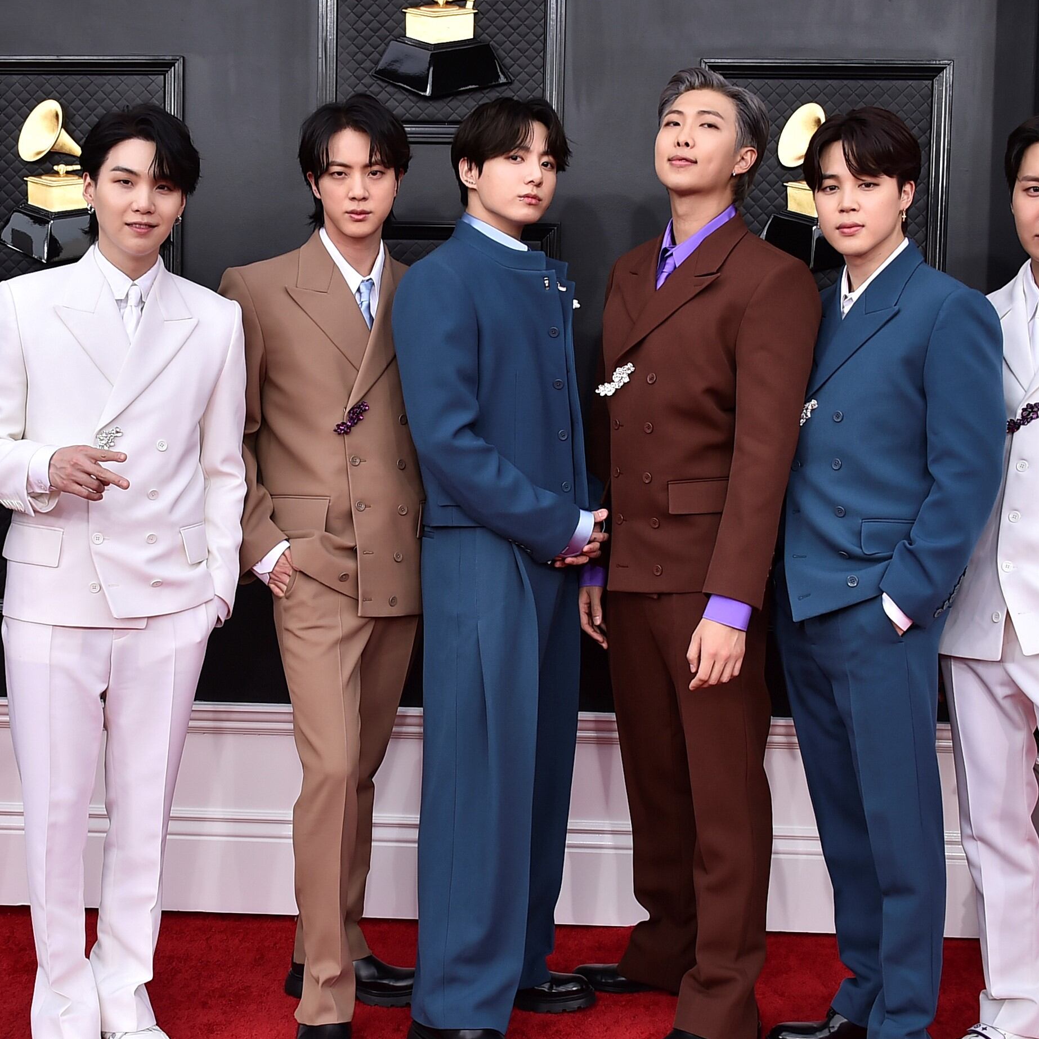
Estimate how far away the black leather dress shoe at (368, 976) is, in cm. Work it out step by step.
Edge pixels: (288, 972), (413, 984)
Physical size parallel to the image plane ≈ 27.2 cm
Apparent size = √((413 − 288)² + (984 − 972)²) = 126 px
Focal length ≈ 1350 px
Distance from the camera = focal length × physical size ÷ apparent size = 1350 × 27.2 ÷ 126 = 291.4 cm
